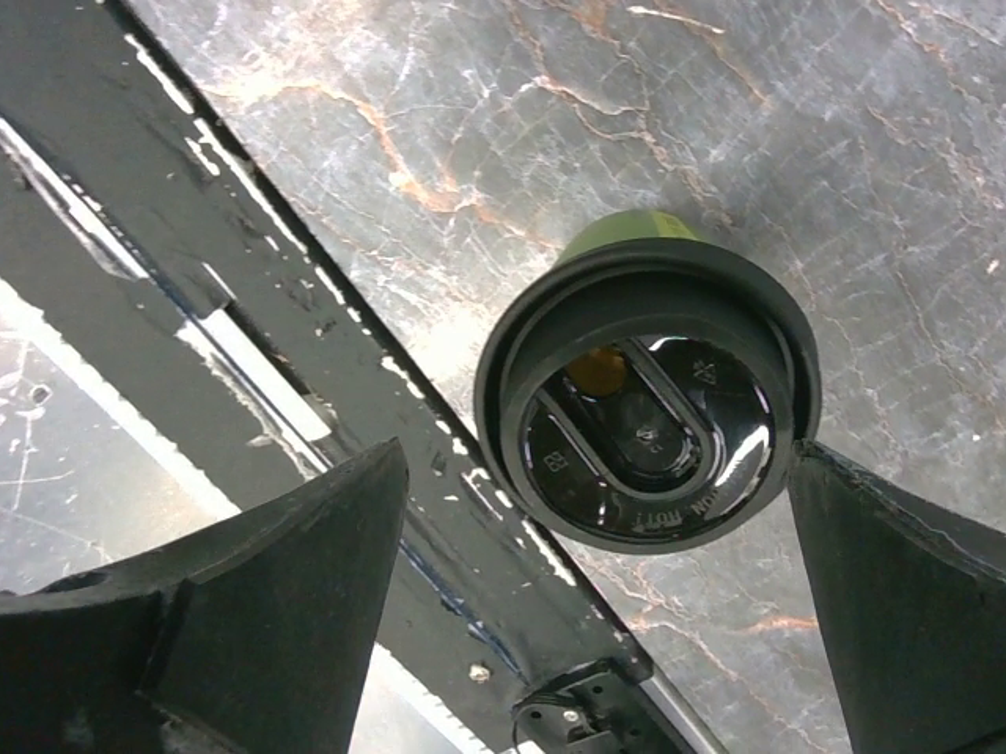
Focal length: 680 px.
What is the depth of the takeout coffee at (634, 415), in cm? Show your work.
Physical span ≈ 8.3 cm
Opposite edges: (565, 534), (731, 251)
Span in pixels = √((731 - 565)² + (534 - 251)²) = 328 px
Depth = focal length · physical span / span in pixels = 680 · 8.3 / 328 = 17.2 cm
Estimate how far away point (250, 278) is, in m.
0.278
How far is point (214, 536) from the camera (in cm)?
9.2
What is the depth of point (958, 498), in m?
0.318
